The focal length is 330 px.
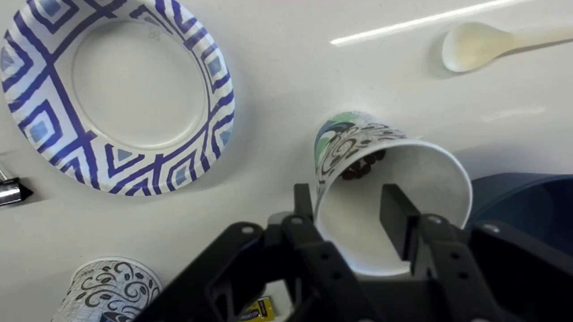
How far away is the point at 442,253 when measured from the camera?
0.098 metres

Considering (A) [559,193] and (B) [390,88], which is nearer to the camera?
(B) [390,88]

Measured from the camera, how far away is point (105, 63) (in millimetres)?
242

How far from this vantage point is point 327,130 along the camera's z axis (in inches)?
9.62

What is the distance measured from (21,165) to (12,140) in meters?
0.022

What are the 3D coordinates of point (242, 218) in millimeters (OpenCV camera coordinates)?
(-43, 53, 311)

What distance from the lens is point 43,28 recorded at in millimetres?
207

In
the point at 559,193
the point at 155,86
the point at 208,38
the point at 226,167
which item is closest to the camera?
the point at 208,38

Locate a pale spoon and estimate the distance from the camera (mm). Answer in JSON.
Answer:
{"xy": [470, 46], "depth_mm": 250}

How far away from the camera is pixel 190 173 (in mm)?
247

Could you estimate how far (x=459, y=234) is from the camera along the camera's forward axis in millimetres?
122

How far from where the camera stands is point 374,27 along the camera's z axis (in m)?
0.245

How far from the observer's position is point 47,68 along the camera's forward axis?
22.7cm

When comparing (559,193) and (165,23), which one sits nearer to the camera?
(165,23)

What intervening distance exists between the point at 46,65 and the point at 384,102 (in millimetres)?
249

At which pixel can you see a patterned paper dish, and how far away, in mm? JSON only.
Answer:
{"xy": [197, 147], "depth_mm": 251}

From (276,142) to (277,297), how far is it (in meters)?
0.181

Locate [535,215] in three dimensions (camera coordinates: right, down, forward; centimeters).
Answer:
(24.6, 5.2, 32.8)

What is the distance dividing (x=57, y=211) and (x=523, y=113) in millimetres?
418
